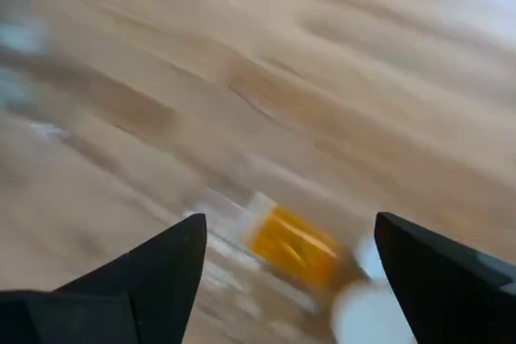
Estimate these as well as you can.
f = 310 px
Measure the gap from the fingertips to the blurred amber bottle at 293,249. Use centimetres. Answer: 15.3 cm
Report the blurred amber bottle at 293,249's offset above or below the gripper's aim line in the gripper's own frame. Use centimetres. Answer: down by 9.4 cm
